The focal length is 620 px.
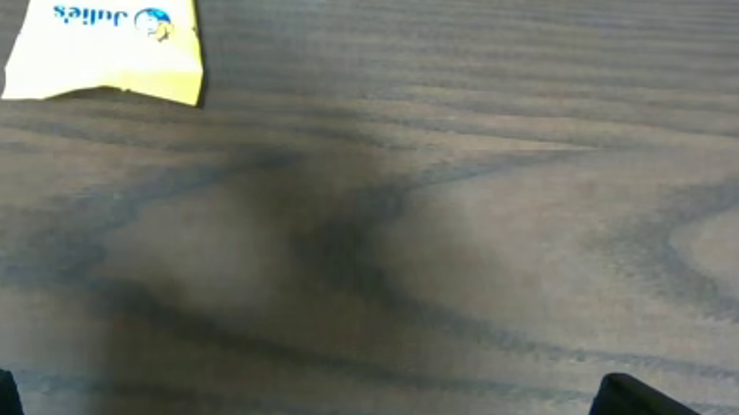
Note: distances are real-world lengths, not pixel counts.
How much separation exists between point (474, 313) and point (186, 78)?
0.408 ft

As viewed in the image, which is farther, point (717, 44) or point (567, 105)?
point (717, 44)

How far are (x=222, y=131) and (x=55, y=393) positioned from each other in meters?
0.100

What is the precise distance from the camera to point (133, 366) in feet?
0.603

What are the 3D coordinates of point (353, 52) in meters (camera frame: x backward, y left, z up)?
(-0.233, 0.007, 0.059)

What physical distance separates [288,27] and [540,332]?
14.1 cm

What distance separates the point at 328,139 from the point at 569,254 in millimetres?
92

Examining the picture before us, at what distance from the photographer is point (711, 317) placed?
8.80 inches

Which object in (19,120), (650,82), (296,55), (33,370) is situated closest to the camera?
(33,370)

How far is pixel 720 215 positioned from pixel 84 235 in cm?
22.4

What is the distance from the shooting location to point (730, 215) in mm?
238

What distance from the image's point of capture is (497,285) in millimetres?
213

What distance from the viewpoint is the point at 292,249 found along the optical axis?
0.671ft

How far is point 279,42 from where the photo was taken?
229 millimetres

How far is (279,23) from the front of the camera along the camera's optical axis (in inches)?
9.11

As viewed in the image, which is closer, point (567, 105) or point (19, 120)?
point (19, 120)

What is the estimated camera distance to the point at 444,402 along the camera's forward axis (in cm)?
19.8

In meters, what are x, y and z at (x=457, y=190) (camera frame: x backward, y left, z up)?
(-0.222, -0.030, 0.006)

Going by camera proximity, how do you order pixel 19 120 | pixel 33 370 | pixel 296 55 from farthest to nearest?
pixel 296 55 > pixel 19 120 > pixel 33 370

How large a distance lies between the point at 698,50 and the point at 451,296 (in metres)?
0.150

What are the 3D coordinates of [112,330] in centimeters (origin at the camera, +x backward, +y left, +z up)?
(-18.6, 8.0, -3.9)

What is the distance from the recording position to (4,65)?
206 mm
